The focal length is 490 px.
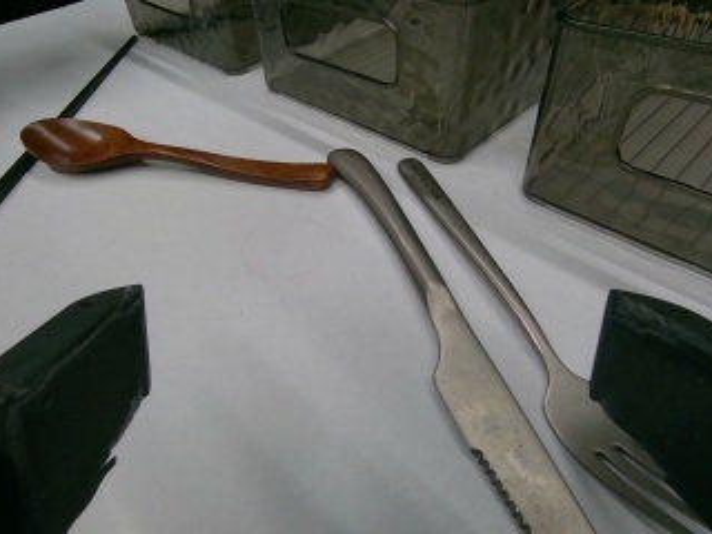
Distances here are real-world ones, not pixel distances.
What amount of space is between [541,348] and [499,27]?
0.139 meters

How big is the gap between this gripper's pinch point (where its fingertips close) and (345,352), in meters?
0.060

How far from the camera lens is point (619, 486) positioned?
0.435 ft

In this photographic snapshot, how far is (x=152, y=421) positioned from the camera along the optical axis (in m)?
0.153

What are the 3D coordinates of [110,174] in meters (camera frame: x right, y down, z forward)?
(-0.135, -0.051, 0.255)

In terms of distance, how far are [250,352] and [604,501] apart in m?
0.114

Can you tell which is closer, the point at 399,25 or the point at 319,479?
the point at 319,479

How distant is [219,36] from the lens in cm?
31.6

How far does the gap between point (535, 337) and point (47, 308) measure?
0.188 m

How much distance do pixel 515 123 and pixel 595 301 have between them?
0.408 feet

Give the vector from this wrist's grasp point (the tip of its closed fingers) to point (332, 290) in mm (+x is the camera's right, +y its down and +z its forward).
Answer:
(-10, 3, 76)

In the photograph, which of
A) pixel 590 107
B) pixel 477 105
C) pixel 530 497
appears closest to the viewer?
pixel 530 497

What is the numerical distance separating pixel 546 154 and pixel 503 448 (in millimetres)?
123

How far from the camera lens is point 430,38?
0.683 ft

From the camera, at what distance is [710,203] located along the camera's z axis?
0.567 ft

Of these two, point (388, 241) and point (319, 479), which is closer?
point (319, 479)

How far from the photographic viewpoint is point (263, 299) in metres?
0.187

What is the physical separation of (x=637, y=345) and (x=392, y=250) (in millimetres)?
125

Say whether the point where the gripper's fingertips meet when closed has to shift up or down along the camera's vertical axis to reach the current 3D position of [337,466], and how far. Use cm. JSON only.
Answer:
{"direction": "down", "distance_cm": 5.2}

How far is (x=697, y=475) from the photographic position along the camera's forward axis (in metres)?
0.074

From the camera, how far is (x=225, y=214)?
22.4 centimetres

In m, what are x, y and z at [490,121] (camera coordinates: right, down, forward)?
(0.067, -0.073, 0.249)

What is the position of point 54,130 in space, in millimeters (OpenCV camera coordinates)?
(-165, -75, 251)

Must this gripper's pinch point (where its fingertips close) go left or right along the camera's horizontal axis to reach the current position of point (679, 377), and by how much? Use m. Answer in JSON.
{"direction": "right", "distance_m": 0.048}

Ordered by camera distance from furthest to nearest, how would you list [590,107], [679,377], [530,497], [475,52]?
[475,52], [590,107], [530,497], [679,377]

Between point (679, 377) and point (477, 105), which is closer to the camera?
point (679, 377)

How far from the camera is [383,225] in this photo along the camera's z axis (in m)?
0.210
